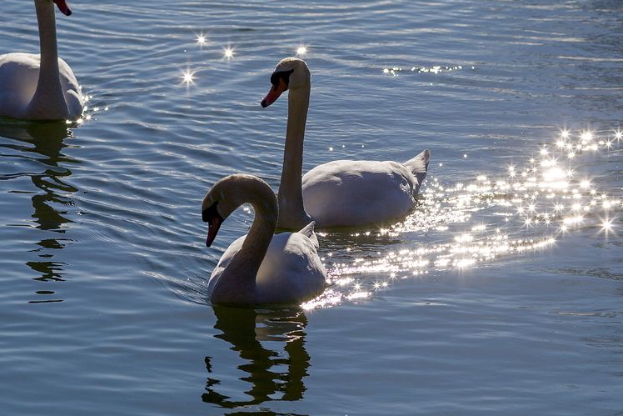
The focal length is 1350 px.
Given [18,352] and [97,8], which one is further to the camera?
[97,8]

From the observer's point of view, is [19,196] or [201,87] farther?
[201,87]

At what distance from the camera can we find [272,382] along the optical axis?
9.21 meters

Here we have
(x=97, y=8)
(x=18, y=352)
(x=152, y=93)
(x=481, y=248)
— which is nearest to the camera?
(x=18, y=352)

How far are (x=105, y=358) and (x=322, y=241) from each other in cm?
323

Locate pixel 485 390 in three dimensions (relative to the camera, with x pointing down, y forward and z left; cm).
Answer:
(122, 900, -117)

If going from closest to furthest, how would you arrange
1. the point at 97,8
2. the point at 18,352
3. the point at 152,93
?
the point at 18,352, the point at 152,93, the point at 97,8

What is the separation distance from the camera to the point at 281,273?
10.5 m

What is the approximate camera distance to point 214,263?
1126 centimetres

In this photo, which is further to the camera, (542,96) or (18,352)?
(542,96)

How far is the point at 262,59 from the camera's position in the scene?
17.5 m

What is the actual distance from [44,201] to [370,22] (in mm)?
8081

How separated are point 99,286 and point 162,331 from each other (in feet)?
3.27

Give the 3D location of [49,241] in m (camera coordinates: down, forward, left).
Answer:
(0.28, 11.54, 2.24)

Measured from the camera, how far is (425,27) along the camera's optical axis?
1935 cm

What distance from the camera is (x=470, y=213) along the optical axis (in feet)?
41.5

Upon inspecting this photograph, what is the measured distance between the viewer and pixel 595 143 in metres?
14.5

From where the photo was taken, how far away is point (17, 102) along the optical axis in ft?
48.6

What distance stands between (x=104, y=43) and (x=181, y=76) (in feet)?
5.87

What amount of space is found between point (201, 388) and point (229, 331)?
1080mm

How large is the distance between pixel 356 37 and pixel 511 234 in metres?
7.26

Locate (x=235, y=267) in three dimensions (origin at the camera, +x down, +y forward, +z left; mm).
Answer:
(451, 10293, 582)

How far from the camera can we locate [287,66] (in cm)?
1208
